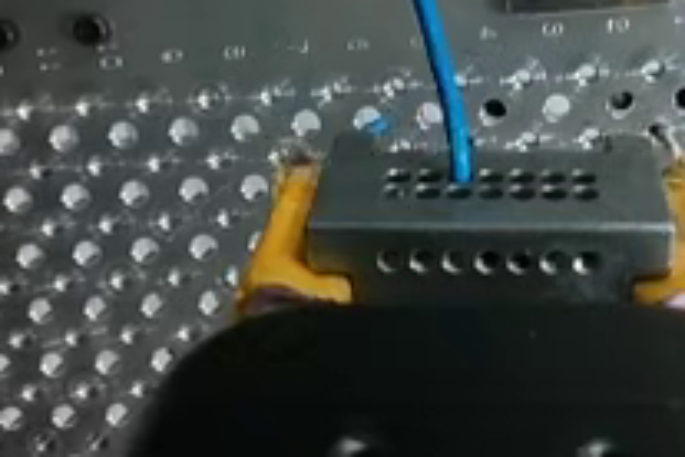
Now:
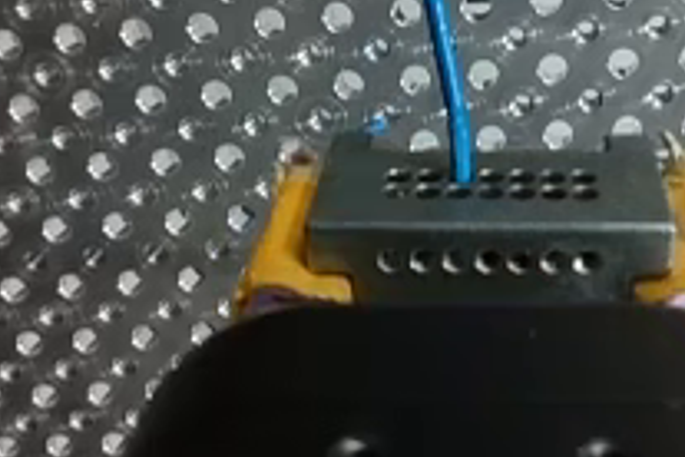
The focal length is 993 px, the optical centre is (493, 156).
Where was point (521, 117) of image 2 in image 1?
hidden
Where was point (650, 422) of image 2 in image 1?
on the gripper
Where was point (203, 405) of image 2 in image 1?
on the gripper
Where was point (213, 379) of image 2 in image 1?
on the gripper
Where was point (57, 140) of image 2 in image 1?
[125, 337]
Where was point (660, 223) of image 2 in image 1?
on the gripper
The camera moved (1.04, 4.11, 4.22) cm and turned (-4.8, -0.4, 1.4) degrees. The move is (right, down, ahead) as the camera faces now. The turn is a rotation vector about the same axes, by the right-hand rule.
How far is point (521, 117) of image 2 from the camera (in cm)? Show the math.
In image 1: hidden, so can't triangulate
Estimated depth ≈ 30.4 cm
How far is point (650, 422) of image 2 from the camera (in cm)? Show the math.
In image 1: it moves with the camera, so can't triangulate
Estimated depth ≈ 7.6 cm
